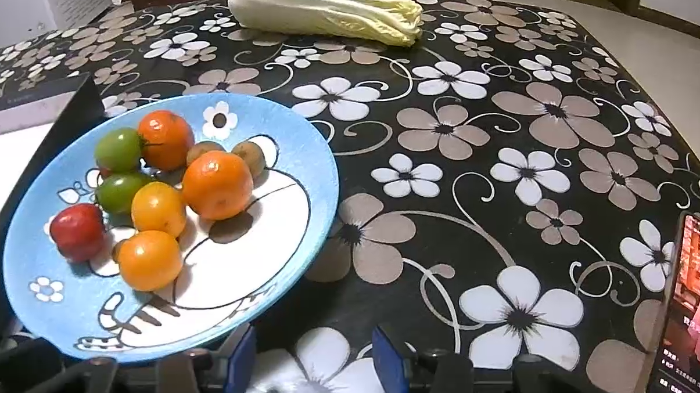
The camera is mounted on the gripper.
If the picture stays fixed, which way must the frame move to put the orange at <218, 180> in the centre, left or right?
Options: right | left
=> left
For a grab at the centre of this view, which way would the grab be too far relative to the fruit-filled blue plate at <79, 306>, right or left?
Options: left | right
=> right
